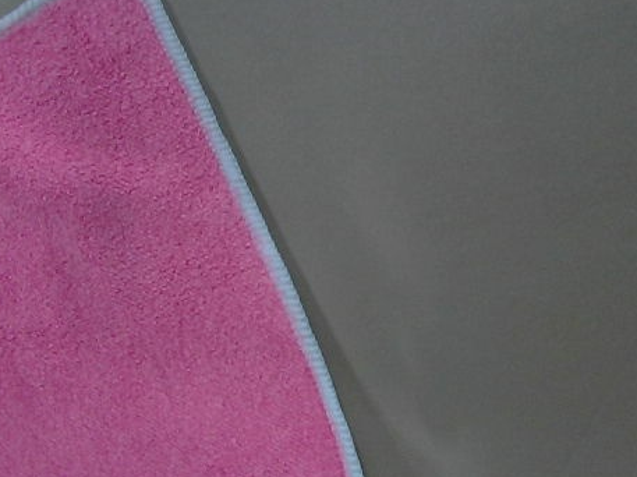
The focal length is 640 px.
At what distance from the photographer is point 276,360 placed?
231 mm

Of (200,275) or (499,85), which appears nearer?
(499,85)

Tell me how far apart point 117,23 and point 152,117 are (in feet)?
0.13

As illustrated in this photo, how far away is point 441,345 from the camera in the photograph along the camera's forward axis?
8.54 inches

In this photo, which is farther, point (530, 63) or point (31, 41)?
point (31, 41)

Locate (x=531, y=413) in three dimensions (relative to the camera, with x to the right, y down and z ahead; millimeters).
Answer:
(68, 56, 212)

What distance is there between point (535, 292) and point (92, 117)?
0.17m

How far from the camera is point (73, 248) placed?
0.25m

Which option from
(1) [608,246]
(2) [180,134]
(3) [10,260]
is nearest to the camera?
(1) [608,246]

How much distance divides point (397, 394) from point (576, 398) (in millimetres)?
56

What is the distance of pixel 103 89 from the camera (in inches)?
9.45

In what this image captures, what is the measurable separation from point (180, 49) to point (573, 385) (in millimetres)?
175

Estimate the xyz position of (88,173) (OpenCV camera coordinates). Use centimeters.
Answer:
(-8.8, -2.5, 24.3)

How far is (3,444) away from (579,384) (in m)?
0.23

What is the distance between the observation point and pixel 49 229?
0.824ft

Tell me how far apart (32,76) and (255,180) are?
0.338 ft

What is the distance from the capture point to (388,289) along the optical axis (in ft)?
0.72

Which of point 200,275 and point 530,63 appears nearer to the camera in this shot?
point 530,63

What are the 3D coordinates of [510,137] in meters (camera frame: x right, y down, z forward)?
(0.060, -0.032, 0.204)

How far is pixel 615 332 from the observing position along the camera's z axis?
20.2cm

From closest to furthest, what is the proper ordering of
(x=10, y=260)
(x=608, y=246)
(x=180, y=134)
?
1. (x=608, y=246)
2. (x=180, y=134)
3. (x=10, y=260)

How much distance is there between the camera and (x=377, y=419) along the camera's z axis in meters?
0.23

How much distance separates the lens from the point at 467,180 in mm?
209
